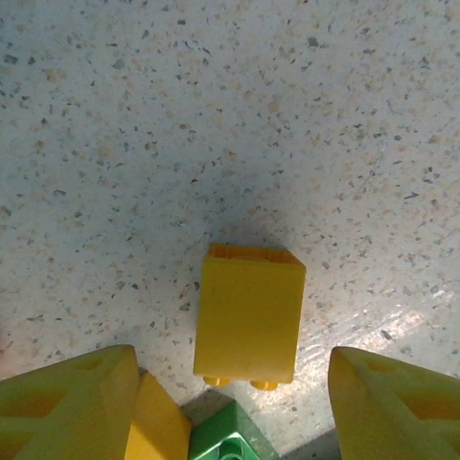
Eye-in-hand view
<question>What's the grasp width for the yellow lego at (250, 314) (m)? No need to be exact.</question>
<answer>It's about 0.03m across.</answer>
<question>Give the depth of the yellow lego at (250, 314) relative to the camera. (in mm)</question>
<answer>Approximately 114mm.</answer>
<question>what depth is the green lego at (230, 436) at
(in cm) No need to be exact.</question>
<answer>The green lego at (230, 436) sits about 13cm away.</answer>
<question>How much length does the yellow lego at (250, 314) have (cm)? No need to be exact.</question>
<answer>Approximately 5cm.</answer>
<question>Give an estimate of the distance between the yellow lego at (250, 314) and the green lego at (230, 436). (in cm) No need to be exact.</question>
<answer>I get 5cm.</answer>
